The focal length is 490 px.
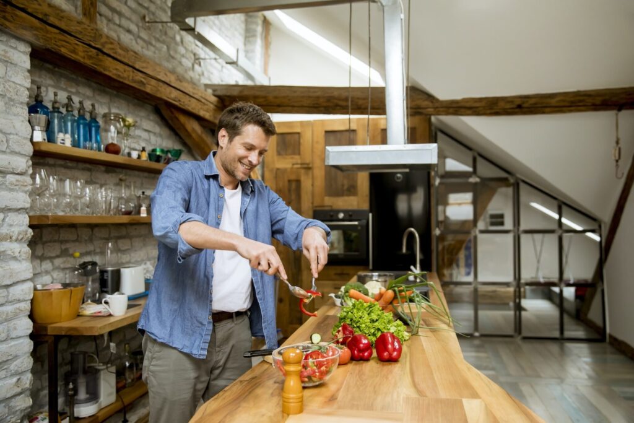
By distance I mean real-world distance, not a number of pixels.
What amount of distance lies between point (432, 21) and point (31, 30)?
3096 millimetres

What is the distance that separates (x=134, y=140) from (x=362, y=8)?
7.79 feet

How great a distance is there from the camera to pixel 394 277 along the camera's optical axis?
3.82 m

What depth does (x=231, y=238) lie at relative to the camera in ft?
5.04

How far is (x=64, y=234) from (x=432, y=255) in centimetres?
366

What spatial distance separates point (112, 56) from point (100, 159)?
71 cm

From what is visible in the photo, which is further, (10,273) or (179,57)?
(179,57)

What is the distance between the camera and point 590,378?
4.34 m

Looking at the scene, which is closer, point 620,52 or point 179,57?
point 620,52

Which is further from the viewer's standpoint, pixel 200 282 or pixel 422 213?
pixel 422 213

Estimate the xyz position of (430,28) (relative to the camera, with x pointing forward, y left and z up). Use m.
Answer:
(4.36, -1.01, 1.63)

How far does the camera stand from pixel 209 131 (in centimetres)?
514

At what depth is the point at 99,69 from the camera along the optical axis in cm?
322

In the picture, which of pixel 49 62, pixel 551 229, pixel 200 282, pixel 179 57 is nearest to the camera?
pixel 200 282

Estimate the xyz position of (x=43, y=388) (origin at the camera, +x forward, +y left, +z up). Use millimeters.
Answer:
(3025, 1691, -1092)

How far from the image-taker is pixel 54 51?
2.87m

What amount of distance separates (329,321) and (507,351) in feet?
11.5

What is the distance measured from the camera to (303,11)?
5207mm

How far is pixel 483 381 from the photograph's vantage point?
5.35 ft

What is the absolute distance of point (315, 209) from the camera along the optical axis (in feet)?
18.3

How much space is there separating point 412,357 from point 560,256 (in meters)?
4.75

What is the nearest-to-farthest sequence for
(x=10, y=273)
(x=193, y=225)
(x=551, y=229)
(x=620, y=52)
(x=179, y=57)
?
(x=193, y=225)
(x=10, y=273)
(x=620, y=52)
(x=179, y=57)
(x=551, y=229)

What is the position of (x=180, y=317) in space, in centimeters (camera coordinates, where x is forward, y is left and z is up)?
(182, 51, -39)
